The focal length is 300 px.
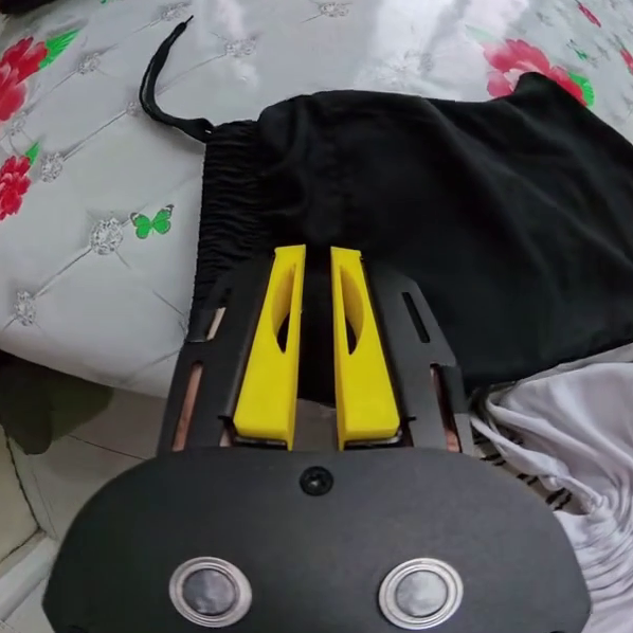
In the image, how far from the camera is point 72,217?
202mm

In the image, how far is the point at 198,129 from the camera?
20.3 centimetres

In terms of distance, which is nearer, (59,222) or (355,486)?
(355,486)

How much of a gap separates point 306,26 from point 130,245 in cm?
28.1

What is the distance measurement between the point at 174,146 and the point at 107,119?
0.09m

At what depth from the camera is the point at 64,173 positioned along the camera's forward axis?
200 millimetres

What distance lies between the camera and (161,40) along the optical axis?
0.20m

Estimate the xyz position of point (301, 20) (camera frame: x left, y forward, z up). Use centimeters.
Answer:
(1.9, 20.8, 30.7)

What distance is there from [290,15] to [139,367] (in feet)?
1.25

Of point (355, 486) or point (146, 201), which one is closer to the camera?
point (355, 486)

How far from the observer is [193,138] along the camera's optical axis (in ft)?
0.69

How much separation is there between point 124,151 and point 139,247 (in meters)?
0.09

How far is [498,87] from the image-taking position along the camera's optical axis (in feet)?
0.74

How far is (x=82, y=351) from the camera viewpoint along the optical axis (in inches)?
8.35

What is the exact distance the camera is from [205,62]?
20.5 cm

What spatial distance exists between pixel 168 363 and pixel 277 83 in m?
0.26

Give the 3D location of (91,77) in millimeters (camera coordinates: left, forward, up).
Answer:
(254, 194, 239)

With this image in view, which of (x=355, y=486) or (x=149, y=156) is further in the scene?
(x=149, y=156)

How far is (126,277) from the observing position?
20.8 cm

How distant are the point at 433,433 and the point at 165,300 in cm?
20.7

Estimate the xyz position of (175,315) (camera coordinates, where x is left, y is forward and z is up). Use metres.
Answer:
(0.107, 0.213, -0.003)
